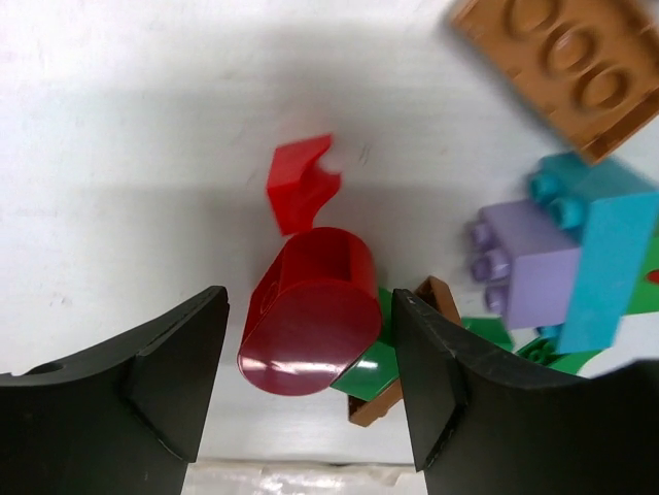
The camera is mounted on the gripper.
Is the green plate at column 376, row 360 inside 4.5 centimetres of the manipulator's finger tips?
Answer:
yes
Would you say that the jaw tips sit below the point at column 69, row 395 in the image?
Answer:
No.
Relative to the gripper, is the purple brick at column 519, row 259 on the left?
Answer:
no
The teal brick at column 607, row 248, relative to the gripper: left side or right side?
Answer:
Easy: right.
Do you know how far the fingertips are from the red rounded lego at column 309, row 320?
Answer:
About 22 millimetres.
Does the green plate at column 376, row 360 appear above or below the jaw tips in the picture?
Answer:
In the picture, the green plate at column 376, row 360 is below the jaw tips.
